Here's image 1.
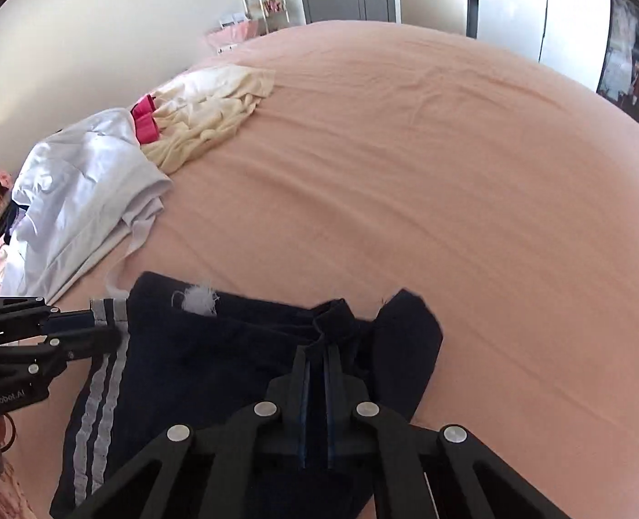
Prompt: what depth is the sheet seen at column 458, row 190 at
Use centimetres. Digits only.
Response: 20.0

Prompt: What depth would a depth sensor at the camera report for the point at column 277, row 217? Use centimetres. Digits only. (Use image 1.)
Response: 20.6

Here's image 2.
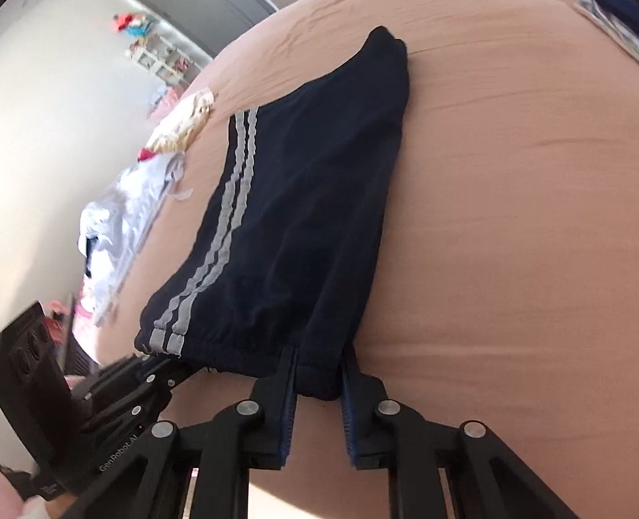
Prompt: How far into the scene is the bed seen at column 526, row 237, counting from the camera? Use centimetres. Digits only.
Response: 10.1

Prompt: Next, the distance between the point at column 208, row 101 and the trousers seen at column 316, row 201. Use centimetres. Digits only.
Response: 52.8

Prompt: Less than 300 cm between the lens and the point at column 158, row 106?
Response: yes

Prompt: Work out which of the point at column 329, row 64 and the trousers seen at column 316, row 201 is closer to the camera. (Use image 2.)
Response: trousers seen at column 316, row 201

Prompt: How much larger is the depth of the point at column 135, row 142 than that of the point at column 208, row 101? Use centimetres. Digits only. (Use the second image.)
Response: 130.6

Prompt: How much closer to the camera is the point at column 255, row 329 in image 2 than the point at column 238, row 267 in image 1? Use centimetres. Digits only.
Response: 3.1

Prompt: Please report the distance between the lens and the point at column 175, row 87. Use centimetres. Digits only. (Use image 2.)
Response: 183.1

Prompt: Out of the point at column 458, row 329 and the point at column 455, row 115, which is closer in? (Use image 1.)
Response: point at column 458, row 329

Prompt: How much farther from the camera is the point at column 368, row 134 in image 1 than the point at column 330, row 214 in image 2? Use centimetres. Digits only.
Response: 10.0

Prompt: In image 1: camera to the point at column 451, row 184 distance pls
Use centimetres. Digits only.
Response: 20.5

